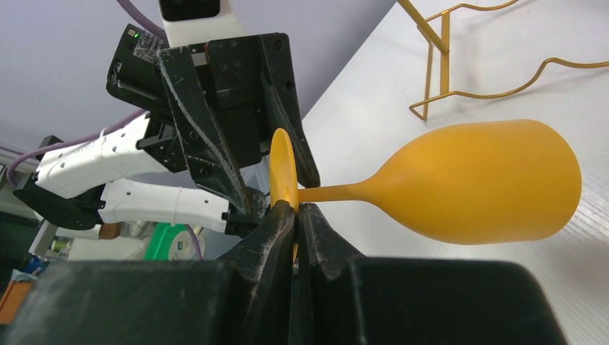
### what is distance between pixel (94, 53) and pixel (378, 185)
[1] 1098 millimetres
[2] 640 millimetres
[2]

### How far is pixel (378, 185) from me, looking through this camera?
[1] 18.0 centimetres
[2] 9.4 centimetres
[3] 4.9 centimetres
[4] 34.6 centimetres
[1]

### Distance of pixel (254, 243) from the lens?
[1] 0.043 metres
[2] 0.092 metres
[2]

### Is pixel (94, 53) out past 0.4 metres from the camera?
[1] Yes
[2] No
[1]

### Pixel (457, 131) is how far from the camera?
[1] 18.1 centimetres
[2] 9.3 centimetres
[1]

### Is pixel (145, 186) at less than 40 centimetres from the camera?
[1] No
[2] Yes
[1]

